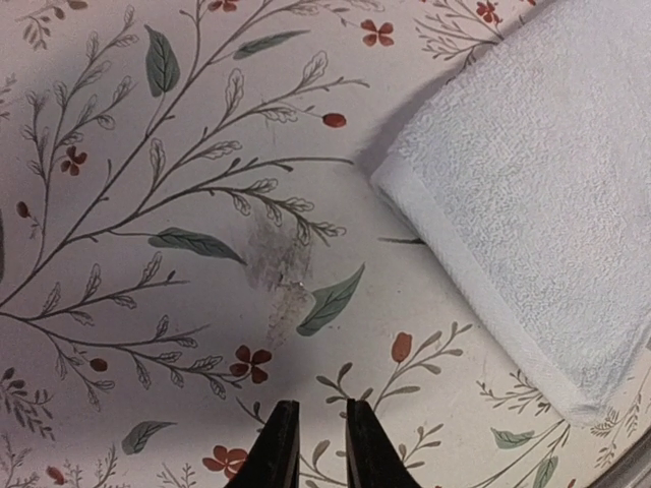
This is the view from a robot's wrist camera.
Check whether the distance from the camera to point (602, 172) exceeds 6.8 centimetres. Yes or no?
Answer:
yes
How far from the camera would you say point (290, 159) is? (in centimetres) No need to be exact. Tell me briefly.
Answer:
12 centimetres or so.
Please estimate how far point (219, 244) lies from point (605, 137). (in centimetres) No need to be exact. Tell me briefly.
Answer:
Close to 18 centimetres.
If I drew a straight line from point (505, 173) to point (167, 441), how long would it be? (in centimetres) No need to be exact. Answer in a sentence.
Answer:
It comes to 17 centimetres.
